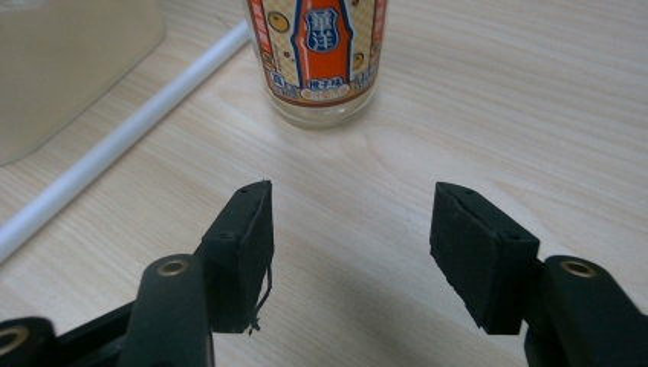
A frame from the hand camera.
[INFO] straight-line distance point [372, 198] to point [181, 142] (inches): 4.1
[INFO] true distance point [55, 211] to point [225, 86] (inches): 4.2
[INFO] measured distance point [362, 162] to point [532, 185] (inches): 3.2
